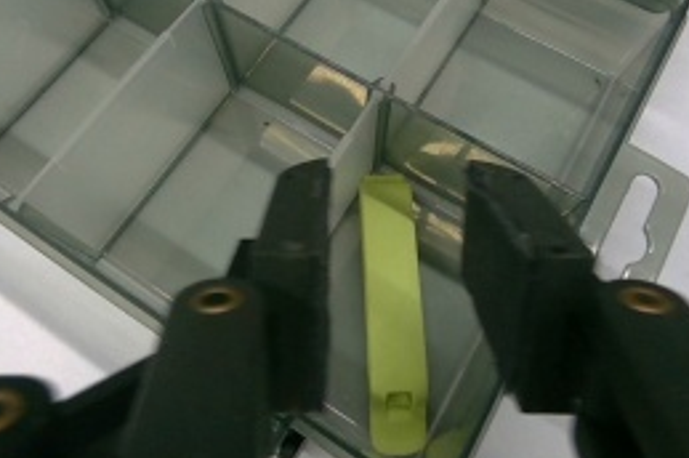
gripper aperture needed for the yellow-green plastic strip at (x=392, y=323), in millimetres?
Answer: 14 millimetres
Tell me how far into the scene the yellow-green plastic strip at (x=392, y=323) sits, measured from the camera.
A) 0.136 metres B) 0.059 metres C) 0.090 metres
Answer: A)
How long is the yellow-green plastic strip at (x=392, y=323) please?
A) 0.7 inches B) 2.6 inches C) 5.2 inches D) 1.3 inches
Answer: B)
